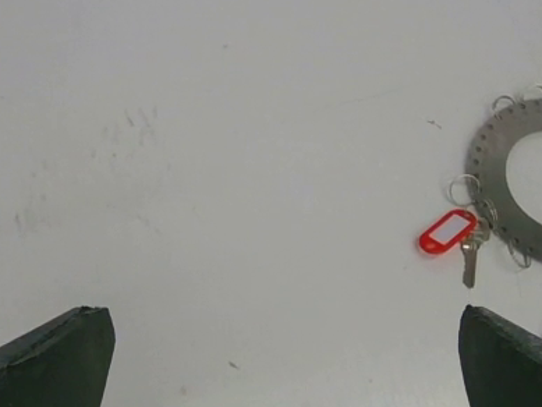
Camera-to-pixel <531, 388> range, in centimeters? 10.1
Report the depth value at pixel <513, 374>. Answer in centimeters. 10.9
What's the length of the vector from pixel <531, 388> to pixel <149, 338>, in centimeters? 32.7
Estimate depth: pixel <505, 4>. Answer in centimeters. 49.9
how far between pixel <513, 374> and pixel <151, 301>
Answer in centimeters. 32.6
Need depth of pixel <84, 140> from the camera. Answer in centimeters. 46.4
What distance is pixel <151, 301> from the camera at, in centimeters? 40.8
